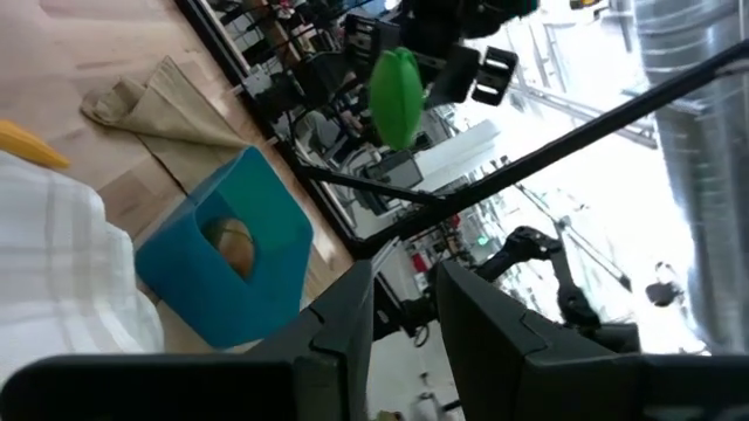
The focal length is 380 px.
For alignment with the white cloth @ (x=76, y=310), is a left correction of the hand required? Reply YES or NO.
YES
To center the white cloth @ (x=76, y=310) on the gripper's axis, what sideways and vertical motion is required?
Move the gripper 0.165 m left and 0.058 m down.
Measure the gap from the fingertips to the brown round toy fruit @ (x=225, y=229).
Looks like 0.263 m.
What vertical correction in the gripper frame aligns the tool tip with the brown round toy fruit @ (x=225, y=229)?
It's 0.070 m down.
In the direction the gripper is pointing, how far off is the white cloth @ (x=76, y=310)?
0.068 m from the fingertips.
